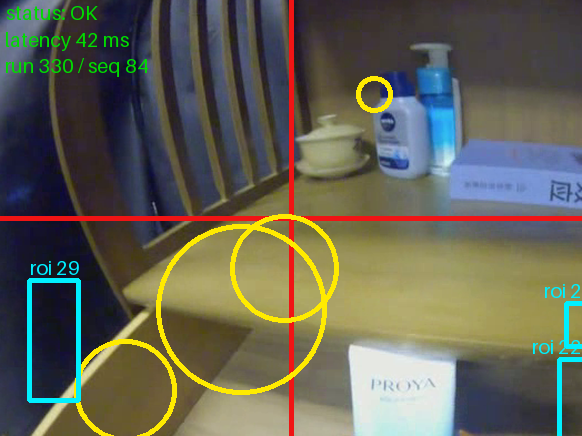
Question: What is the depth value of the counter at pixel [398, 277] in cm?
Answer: 18.4

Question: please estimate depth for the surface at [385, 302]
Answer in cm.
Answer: 16.5

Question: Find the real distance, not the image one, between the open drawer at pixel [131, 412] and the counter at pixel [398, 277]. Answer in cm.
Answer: 22.9

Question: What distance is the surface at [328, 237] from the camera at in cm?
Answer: 25.7

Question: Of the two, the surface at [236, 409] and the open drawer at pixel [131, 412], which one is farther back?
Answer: surface at [236, 409]

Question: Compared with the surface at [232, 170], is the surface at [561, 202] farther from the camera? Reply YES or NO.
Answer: NO

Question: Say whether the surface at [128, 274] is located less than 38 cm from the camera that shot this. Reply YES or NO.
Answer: YES

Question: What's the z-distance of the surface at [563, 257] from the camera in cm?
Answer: 16.2

